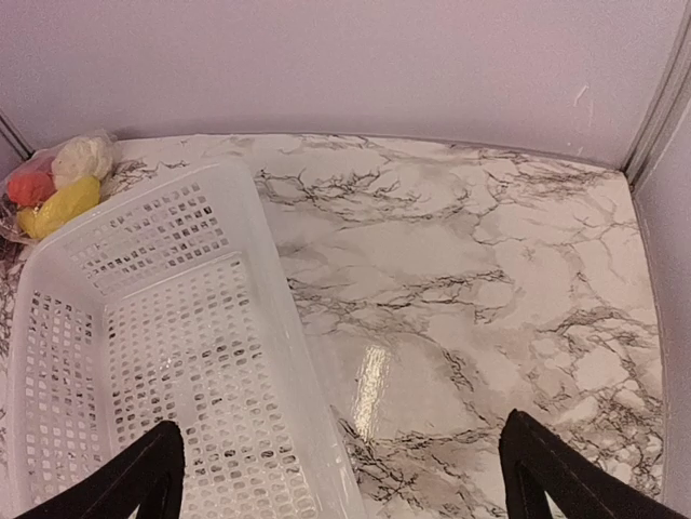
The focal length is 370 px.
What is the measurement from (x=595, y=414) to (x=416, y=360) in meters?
0.172

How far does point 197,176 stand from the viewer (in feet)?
1.040

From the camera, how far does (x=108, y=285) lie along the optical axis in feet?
1.181

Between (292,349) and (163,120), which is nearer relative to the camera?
(292,349)

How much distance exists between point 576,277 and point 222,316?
349mm

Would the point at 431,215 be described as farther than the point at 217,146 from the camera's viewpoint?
No

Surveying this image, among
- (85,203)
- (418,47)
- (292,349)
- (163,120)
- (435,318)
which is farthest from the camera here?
(163,120)

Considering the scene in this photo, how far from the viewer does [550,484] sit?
2.38 inches

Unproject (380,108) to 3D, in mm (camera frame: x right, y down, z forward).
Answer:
(55, -185, 440)

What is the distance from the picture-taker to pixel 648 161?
34.5cm

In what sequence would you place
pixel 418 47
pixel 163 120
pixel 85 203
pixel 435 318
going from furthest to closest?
pixel 163 120 > pixel 85 203 > pixel 418 47 > pixel 435 318

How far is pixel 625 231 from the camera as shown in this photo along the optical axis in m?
0.329

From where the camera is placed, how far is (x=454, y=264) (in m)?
0.344

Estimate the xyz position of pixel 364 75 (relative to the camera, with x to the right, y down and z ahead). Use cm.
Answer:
(3.3, -21.4, 40.4)

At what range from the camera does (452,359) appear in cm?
29.6

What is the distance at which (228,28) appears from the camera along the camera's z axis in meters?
0.379

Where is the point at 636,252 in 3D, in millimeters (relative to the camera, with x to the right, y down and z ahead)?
(327, -5, 315)

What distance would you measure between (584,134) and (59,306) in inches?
24.95

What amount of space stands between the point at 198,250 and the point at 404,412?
0.254 meters

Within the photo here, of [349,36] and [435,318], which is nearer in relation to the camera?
[435,318]

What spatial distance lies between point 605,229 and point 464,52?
0.247 meters

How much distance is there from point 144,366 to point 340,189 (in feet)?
0.927

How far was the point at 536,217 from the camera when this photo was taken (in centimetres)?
35.7
